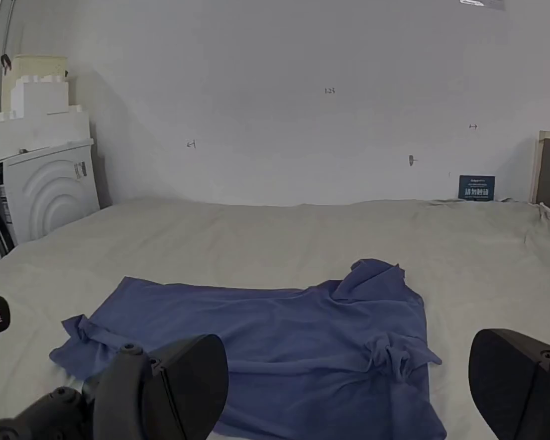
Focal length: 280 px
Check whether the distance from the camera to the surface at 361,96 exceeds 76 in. no
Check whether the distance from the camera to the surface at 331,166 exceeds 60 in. no
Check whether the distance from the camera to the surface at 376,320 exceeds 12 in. yes
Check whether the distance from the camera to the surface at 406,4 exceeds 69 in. no
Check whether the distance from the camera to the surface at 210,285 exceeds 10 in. yes
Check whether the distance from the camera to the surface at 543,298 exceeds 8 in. yes
